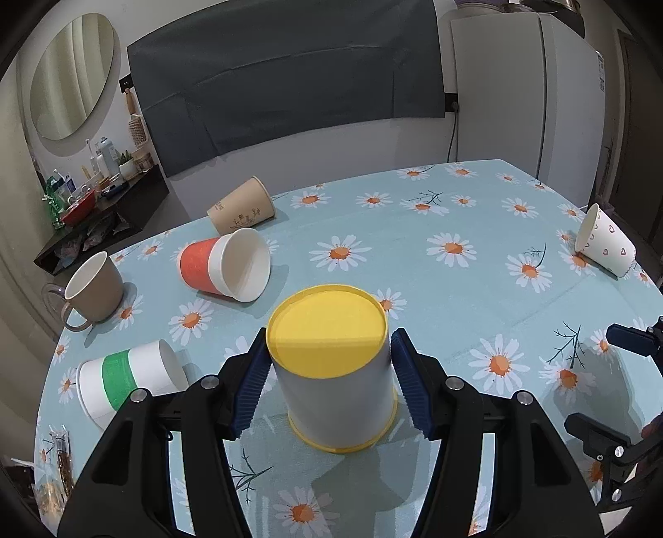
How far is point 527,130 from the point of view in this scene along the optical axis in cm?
54.0

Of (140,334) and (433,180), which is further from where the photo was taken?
(433,180)

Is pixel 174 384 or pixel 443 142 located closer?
pixel 174 384

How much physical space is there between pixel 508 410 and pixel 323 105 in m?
0.951

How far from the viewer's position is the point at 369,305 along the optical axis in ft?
0.371

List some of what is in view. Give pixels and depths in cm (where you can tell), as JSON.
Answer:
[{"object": "cluttered shelf", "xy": [99, 198]}, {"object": "brown cup", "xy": [93, 287]}, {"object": "daisy tablecloth", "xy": [456, 289], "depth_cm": 22.6}]

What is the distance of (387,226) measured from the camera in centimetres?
31.8

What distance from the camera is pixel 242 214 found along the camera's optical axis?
33.2cm

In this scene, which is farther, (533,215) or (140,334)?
(533,215)

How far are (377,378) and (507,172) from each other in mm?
547

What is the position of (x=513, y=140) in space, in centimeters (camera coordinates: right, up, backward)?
(62.6, 44.3, -62.1)

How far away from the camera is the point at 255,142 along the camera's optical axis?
0.811 m

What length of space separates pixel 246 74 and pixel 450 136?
0.863m

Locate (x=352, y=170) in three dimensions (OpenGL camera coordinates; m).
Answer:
(0.085, 0.395, -0.961)

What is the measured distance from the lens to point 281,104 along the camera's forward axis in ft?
2.429

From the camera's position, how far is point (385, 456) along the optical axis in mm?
131

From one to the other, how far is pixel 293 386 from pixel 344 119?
939 mm

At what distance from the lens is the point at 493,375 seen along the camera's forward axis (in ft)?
0.512
